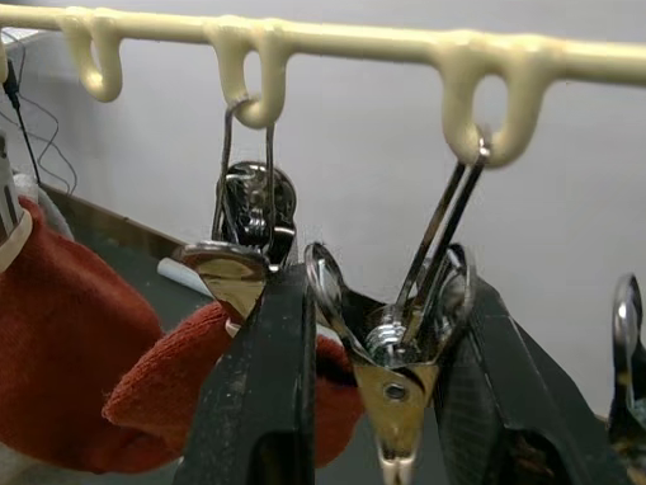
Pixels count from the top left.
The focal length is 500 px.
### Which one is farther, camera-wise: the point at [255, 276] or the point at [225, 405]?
The point at [255, 276].

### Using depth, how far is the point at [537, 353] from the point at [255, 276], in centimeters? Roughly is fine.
About 5 cm.

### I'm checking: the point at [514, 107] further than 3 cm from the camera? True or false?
True.

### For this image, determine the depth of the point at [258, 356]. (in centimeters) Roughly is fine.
About 7 cm.

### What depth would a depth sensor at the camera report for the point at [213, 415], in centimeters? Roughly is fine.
About 6 cm.

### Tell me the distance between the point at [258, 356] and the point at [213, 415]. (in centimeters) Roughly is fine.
About 1 cm.

